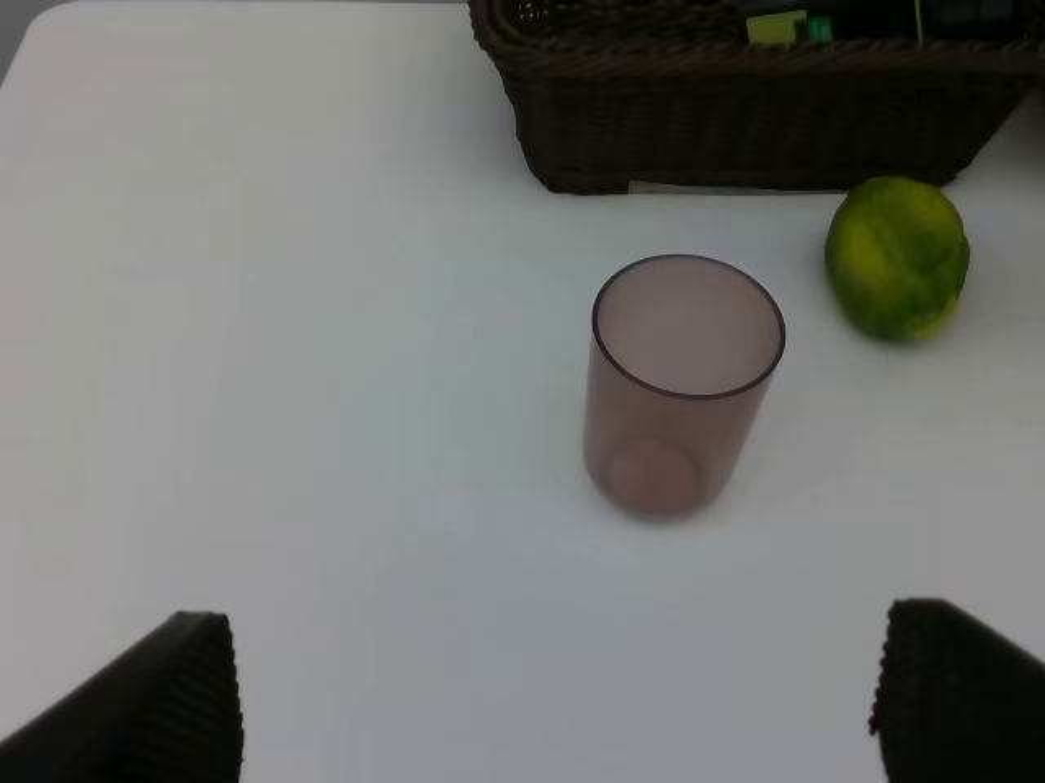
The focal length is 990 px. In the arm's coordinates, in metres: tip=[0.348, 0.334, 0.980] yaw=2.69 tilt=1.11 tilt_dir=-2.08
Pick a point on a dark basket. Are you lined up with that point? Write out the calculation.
Dark basket: at (735, 123)
Where the gripper would land, going straight down: below the picture
Error right in the picture ≈ 0.114 m
Error up in the picture ≈ 0.353 m
Picture right, in the arm's axes = (cos(yaw), sin(yaw)) = (cos(2.69), sin(2.69)) = (-0.900, 0.436)
Picture up, in the arm's axes = (-sin(yaw), cos(yaw)) = (-0.436, -0.900)
Move = error right · picture right + error up · picture up = 0.114 · (-0.900, 0.436) + 0.353 · (-0.436, -0.900) = (-0.257, -0.268) m
New position = tip + move = (0.348, 0.334) + (-0.257, -0.268) = (0.091, 0.066) m
Length of the move = √((-0.257)² + (-0.268)²) = 0.371 m
Lined up (within 0.02 m)? 0.371 ≥ 0.02, so no
